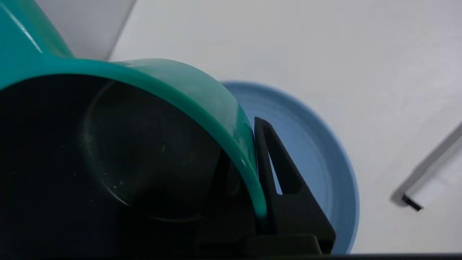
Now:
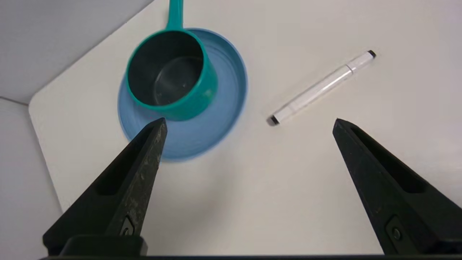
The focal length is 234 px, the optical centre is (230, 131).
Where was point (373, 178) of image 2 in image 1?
on the gripper
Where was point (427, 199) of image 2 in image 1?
on the gripper
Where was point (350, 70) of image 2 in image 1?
out of view
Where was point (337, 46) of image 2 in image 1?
out of view
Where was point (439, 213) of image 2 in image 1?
on the gripper
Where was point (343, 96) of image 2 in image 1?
out of view
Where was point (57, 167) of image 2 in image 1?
out of view
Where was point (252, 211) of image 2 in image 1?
out of view
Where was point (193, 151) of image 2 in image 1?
out of view
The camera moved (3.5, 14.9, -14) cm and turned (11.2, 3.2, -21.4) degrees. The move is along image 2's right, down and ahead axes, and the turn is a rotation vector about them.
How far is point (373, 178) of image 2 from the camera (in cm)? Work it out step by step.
Match in image 1: it moves with the camera, so can't triangulate
Depth ≈ 8.9 cm
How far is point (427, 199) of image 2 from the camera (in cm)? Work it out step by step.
Match in image 1: it moves with the camera, so can't triangulate
Depth ≈ 7.3 cm
